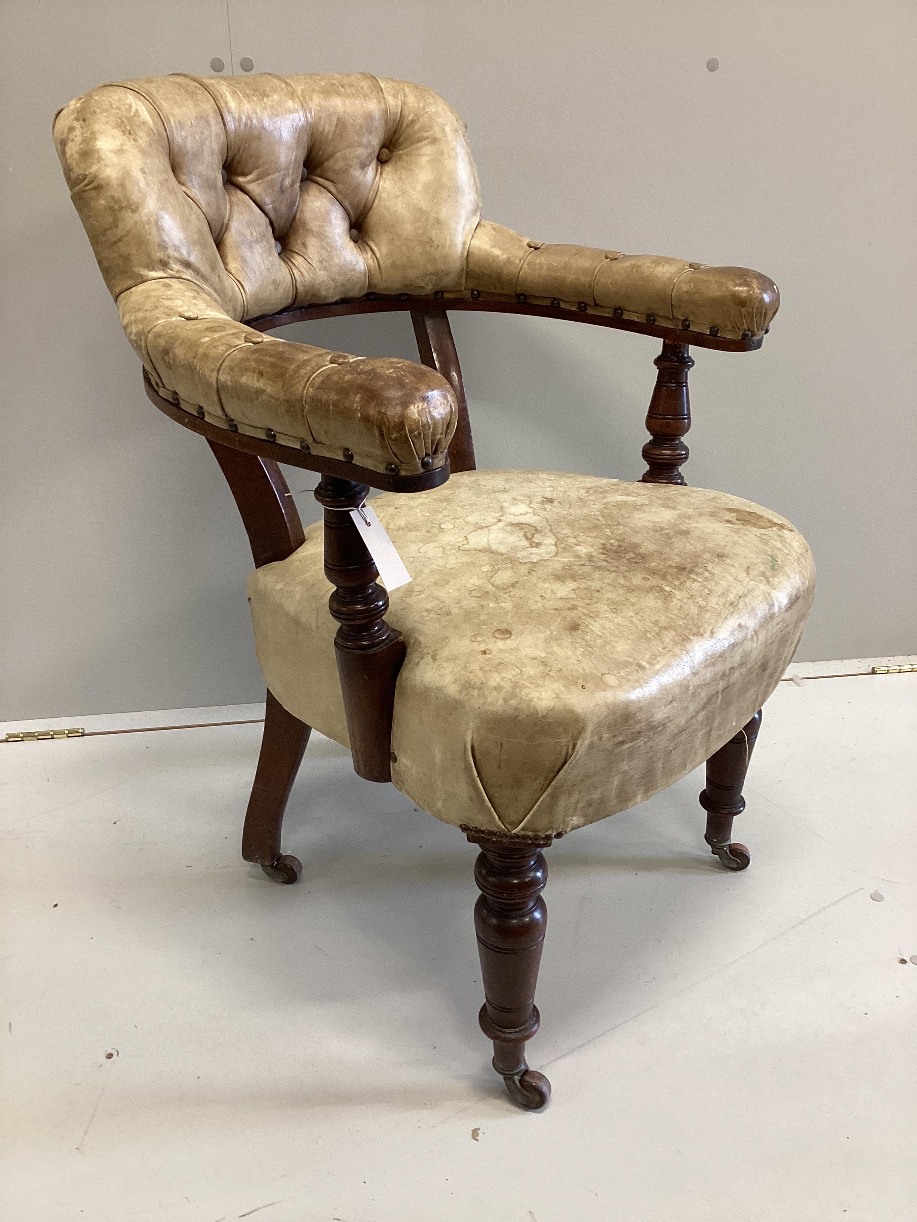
The white price tag located at 380,547 is how far from the camera? A rough figure will do. Write numbers in words. -> One hundred twenty-three centimetres.
Which one is deeper in the image, the leather seat cushion or the surface at 205,846? -> The surface at 205,846.
Which of the surface at 772,943 and the surface at 373,377 is at the greater distance from the camera? -> The surface at 772,943.
Is the surface at 352,602 less than 50 centimetres away from where the picture was taken? -> No.
